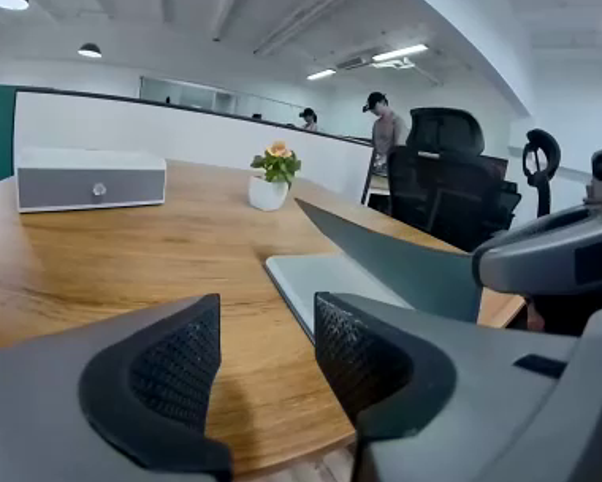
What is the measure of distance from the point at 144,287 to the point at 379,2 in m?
4.463

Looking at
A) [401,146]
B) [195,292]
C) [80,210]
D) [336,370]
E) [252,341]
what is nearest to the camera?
[336,370]

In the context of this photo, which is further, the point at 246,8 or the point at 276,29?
the point at 276,29

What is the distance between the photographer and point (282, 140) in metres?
1.058

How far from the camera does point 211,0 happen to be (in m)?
2.853

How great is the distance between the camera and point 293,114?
5.339 metres

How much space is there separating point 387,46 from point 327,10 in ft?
4.469

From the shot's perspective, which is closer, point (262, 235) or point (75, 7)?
point (262, 235)

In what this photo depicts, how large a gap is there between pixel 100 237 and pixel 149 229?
7.2cm

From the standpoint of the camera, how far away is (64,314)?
5.52 inches

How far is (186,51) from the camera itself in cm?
380.2

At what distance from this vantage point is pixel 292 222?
490 mm

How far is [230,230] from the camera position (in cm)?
38.2

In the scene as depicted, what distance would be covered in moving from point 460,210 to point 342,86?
5.663m

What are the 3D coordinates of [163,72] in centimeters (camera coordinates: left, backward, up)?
(297.0, -380.3, 359.4)

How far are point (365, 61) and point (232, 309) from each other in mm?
5347

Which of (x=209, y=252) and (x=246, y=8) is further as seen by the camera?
(x=246, y=8)

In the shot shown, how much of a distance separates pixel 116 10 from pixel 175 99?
244.8cm

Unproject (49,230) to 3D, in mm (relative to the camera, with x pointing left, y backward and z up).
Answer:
(315, -212, -8)

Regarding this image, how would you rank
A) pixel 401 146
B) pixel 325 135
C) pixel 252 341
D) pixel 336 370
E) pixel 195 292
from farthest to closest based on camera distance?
pixel 325 135 → pixel 401 146 → pixel 195 292 → pixel 252 341 → pixel 336 370

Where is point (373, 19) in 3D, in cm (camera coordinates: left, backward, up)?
(-141.5, -297.0, 366.3)

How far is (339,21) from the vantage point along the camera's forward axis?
10.559 ft

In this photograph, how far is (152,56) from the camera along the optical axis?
3513mm
